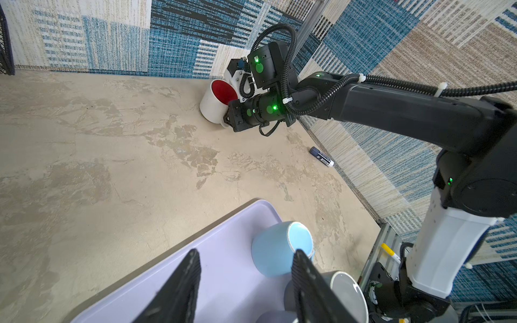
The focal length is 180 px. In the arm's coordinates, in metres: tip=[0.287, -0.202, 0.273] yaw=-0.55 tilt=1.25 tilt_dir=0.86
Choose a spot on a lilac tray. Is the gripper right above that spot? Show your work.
Lilac tray: pixel (245, 294)
Going straight down, the gripper lands at: (169, 308)
Offset right in the image ≈ 0.122 m
Offset up in the image ≈ 0.022 m
Image right, in the arm's axes = (cos(yaw), sin(yaw)) = (cos(-0.55), sin(-0.55)) = (0.853, -0.523)
Image up, in the arm's axes = (-sin(yaw), cos(yaw)) = (0.523, 0.853)
Move = offset right × image right + offset up × image up = 0.122 × (0.853, -0.523) + 0.022 × (0.523, 0.853) = (0.116, -0.045) m
Target = tip + move = (0.287, -0.202) + (0.116, -0.045) = (0.403, -0.247) m
Distance to move = √(0.116² + (-0.045)²) = 0.124 m
Lined up (within 0.02 m)? 0.124 ≥ 0.02, so no
